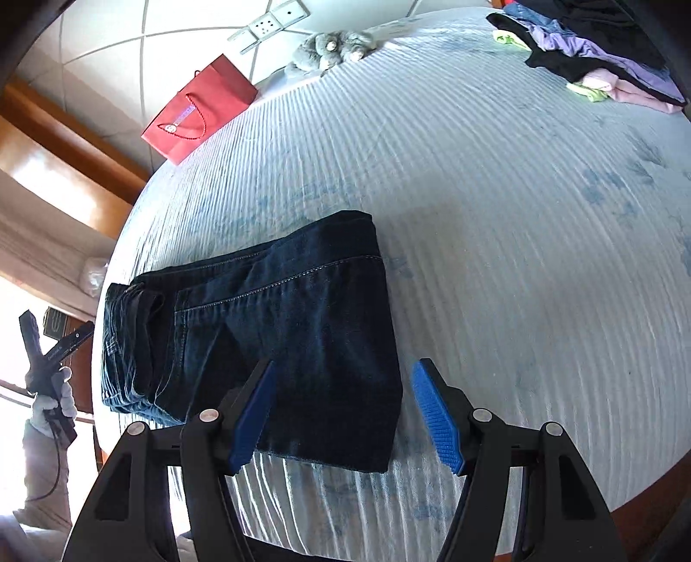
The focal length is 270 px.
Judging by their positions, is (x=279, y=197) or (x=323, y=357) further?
(x=279, y=197)

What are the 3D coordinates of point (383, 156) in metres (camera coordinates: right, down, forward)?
(0.040, -0.130, 0.226)

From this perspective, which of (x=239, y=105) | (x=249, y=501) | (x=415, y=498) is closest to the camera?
(x=415, y=498)

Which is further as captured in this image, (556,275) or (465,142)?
(465,142)

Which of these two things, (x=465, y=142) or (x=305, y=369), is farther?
(x=465, y=142)

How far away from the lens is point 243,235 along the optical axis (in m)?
0.28

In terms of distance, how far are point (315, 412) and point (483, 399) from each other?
0.10 meters

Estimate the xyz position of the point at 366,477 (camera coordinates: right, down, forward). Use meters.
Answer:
(0.016, 0.113, 0.136)

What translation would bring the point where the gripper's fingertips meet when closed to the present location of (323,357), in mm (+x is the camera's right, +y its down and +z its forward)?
(-12, 0, 23)

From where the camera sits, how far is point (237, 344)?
187 millimetres

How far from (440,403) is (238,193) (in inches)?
13.40

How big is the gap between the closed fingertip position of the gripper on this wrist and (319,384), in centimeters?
2.8

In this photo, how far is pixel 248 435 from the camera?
0.08 m

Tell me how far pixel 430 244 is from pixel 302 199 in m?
0.14

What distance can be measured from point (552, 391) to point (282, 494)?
0.640 feet

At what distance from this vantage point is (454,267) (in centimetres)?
16.7

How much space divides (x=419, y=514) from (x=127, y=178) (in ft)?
3.93

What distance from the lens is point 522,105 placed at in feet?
0.56

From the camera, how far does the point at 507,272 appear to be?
0.486ft

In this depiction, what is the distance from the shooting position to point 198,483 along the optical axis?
1.83 inches

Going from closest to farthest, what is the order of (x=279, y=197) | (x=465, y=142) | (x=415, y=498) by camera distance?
(x=415, y=498)
(x=465, y=142)
(x=279, y=197)

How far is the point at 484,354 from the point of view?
0.460 feet

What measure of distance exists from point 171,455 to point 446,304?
164 mm

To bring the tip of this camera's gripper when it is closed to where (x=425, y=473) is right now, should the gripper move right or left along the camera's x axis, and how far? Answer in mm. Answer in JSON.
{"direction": "right", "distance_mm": 47}

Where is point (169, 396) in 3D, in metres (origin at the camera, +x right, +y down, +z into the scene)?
(-0.149, 0.089, 0.184)

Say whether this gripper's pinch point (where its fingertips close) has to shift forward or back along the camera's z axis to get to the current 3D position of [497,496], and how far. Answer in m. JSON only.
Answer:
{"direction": "back", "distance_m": 0.087}

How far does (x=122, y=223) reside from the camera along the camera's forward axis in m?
0.84
